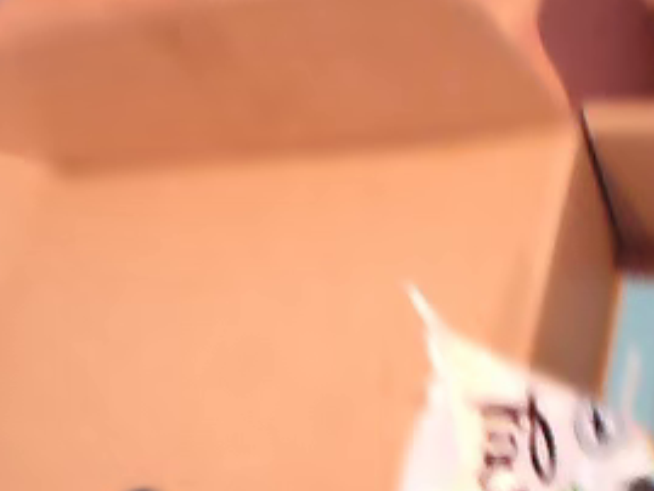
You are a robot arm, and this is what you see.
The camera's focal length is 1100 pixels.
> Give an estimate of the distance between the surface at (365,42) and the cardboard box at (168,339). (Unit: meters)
roughly 0.103 meters
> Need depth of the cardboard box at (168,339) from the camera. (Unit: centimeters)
roughly 32.2 centimeters
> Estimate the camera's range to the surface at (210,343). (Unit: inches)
roughly 12.3 inches
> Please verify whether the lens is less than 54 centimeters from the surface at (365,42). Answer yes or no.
yes
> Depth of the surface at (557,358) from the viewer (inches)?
roughly 11.0 inches
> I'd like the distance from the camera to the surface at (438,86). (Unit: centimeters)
roughly 29.4 centimeters
